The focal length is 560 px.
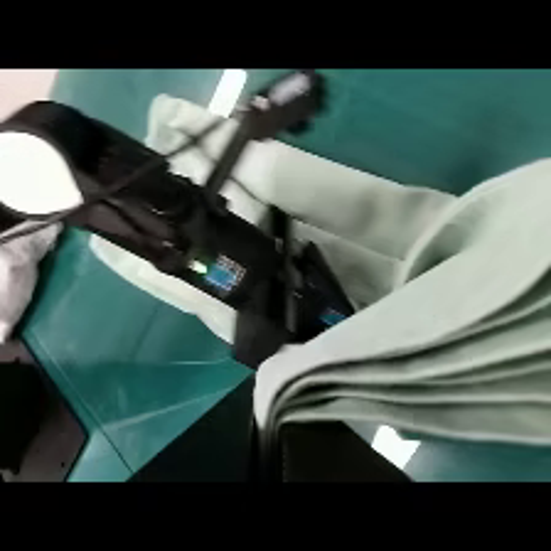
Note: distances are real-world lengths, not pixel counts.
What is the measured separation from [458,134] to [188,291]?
29.7cm

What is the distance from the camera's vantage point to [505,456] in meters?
0.384

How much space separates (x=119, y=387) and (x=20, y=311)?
0.221m

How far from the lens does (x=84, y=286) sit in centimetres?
72.2

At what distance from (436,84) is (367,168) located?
79 millimetres

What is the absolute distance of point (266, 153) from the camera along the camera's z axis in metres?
0.506

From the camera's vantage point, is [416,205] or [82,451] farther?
[82,451]

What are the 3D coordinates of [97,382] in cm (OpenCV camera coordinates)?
(-17.3, 9.3, 68.8)

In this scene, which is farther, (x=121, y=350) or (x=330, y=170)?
(x=121, y=350)

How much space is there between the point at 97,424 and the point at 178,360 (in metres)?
0.159

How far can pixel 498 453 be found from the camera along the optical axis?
387mm

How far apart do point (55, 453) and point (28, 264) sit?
0.826 ft

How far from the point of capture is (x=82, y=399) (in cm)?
70.6

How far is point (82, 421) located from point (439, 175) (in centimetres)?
50.3

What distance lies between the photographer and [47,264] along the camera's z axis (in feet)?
2.578

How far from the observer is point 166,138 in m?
0.604

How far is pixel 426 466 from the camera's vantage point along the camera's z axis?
41.8 centimetres

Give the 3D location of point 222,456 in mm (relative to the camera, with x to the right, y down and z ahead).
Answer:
(-3, 30, 112)

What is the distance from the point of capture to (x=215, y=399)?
560mm

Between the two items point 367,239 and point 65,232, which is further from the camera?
point 65,232

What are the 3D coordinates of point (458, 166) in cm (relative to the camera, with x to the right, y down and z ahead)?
(16.3, -10.4, 41.9)
